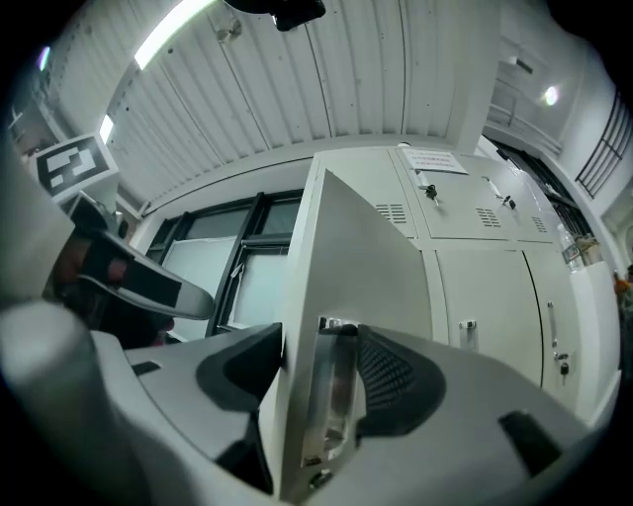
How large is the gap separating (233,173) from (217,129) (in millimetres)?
570

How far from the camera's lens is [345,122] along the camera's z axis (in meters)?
1.17

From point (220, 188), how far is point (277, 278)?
5.000 feet

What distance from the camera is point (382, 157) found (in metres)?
0.45

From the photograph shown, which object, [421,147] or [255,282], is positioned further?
[255,282]

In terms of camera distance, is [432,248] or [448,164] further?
[448,164]

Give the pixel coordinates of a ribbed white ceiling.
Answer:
(297, 89)

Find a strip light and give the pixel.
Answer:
[168,32]

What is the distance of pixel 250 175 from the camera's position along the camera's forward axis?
1.50 metres

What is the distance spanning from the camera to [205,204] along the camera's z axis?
1.94 metres

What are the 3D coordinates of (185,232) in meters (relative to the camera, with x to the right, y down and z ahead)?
(-2.297, -0.359, 2.040)

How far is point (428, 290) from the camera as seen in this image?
0.770ft

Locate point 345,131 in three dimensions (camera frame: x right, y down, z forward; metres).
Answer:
(0.264, -1.245, 1.268)

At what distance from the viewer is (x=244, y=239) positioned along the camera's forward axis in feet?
4.53

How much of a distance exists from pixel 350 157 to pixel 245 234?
4.233ft

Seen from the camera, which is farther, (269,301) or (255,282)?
(255,282)

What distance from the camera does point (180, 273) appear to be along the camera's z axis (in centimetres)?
153.8

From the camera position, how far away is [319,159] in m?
0.52

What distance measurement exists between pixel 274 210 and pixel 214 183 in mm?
927
